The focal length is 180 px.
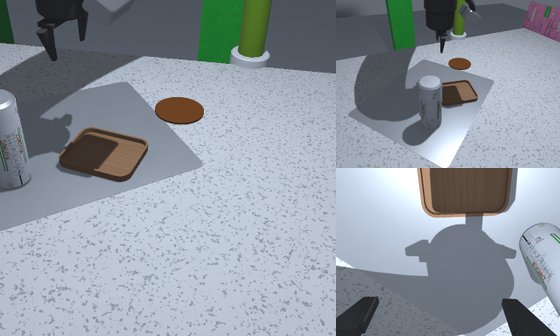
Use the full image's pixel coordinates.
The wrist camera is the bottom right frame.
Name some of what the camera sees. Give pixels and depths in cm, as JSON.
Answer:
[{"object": "tray", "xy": [464, 187], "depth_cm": 21.4}, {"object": "can", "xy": [553, 267], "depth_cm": 16.4}]

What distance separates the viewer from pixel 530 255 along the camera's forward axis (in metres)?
0.21

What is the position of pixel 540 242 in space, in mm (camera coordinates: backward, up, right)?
(-199, 11, 101)

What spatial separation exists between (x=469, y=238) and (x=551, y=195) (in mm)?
109

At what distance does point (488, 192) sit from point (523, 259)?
4.30 inches

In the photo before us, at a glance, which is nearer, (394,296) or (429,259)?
(429,259)

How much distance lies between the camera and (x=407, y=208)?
234 millimetres

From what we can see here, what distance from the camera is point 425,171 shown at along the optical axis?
208 millimetres

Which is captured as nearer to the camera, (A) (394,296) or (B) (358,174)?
(B) (358,174)

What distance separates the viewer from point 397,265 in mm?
278

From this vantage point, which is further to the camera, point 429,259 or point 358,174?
point 429,259

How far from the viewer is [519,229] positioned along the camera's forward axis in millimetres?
239

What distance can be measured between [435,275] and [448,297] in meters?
0.05

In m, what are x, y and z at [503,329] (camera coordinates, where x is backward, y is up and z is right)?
(-0.335, -0.143, 0.103)

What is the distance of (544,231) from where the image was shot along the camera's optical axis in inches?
8.29

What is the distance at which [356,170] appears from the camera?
0.21 meters

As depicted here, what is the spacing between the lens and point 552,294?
15.6 cm

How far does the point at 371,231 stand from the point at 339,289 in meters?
0.14
